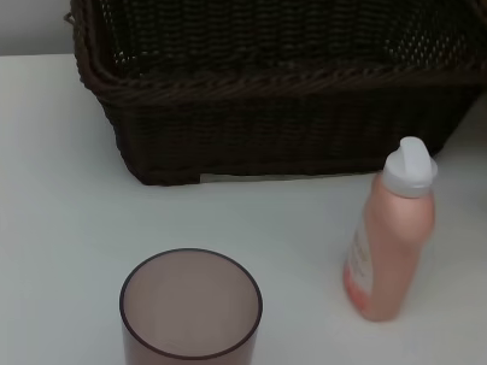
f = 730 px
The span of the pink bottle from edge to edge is 4.0 centimeters.
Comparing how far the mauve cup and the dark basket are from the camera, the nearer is the mauve cup.
